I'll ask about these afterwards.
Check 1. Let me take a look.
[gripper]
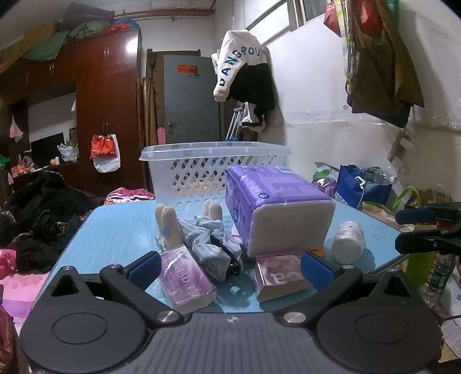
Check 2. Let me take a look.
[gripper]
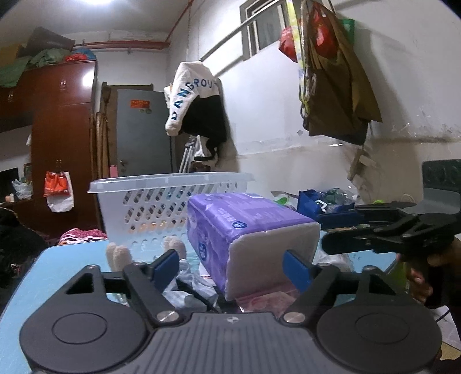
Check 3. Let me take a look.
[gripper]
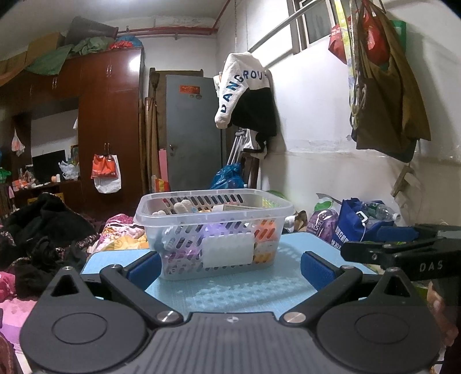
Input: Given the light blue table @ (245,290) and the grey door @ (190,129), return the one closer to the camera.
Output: The light blue table.
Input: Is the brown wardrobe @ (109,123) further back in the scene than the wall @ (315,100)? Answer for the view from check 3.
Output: Yes.
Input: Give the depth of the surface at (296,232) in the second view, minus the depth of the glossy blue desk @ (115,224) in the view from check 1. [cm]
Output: -18 centimeters.
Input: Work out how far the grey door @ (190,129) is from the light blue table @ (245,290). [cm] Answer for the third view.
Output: 264 centimeters.
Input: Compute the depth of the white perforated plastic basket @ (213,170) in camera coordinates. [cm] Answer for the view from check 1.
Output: 36 centimeters.
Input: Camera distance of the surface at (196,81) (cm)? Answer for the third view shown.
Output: 253 centimeters.
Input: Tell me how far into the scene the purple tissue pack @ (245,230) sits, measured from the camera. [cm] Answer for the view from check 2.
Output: 16 centimeters.
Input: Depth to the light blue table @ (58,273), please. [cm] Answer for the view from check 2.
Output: 24 centimeters.
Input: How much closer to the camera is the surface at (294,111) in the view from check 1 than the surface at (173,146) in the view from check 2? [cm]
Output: 152 centimeters.
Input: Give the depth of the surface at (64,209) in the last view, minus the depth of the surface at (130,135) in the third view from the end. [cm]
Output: -105 centimeters.
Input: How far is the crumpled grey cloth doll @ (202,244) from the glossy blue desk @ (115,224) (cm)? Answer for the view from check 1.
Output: 24 centimeters.
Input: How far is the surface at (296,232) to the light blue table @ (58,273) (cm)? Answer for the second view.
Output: 33 centimeters.
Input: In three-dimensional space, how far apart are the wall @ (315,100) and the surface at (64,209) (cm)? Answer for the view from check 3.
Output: 173 centimeters.
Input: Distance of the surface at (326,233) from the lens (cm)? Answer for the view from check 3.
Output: 98 centimeters.
